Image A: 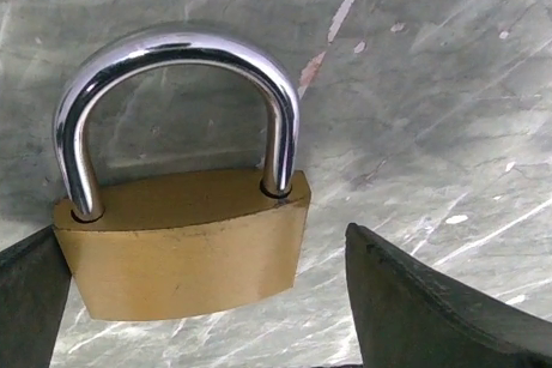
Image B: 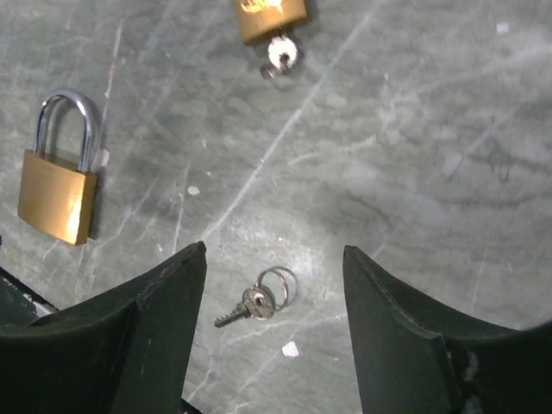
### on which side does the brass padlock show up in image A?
Left.

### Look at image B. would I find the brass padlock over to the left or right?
Left.

